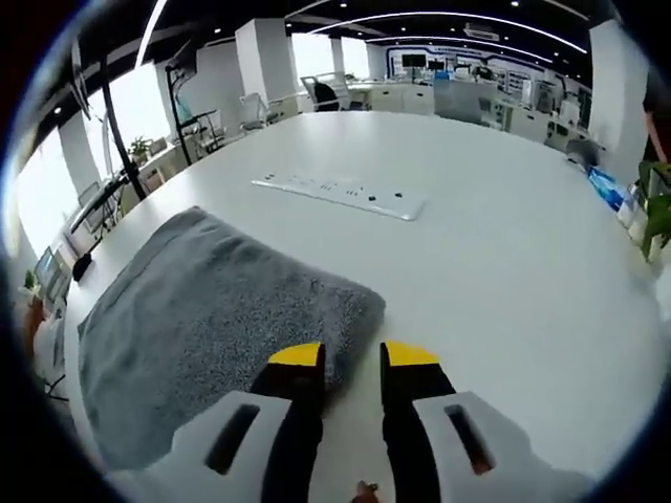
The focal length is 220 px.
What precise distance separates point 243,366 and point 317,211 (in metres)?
0.189

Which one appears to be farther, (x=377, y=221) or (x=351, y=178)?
(x=351, y=178)

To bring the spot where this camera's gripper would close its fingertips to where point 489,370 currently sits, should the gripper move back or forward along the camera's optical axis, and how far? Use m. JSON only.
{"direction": "back", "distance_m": 0.020}

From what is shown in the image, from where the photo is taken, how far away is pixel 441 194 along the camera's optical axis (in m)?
0.263

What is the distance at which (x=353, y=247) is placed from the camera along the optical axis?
0.689 ft

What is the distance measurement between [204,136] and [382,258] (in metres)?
2.566

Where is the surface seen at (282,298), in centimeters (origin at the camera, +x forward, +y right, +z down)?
(16.5, -5.0, 4.1)

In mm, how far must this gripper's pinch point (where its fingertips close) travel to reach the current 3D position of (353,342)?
8

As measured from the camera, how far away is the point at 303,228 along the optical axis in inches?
9.48

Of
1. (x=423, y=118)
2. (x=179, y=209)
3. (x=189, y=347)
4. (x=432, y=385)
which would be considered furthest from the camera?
(x=423, y=118)

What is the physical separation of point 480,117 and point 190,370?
231.8 cm

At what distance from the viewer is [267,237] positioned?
0.238 m

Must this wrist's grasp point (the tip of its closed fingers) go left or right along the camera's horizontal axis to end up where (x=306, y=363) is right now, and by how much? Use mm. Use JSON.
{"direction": "left", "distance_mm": 28}

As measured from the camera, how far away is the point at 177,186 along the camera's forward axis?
462 mm

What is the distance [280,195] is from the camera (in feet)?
1.001

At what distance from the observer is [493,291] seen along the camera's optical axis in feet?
0.498

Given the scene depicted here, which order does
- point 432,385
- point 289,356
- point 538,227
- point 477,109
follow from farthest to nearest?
point 477,109
point 538,227
point 289,356
point 432,385

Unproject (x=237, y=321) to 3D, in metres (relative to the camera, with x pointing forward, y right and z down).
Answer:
(0.158, -0.089, 0.062)

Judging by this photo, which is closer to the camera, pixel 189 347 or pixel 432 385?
pixel 432 385

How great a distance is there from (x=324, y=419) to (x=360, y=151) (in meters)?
0.416

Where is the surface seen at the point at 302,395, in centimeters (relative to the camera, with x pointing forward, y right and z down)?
(6.3, -1.5, 5.2)

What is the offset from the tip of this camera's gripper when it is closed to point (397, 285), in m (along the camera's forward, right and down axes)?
(0.044, 0.029, -0.023)

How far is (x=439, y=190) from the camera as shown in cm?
27.0

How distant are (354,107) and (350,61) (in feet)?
13.626

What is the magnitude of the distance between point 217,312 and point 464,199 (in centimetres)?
30.1

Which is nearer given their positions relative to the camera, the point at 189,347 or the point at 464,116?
the point at 189,347

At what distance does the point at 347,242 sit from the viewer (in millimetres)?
216
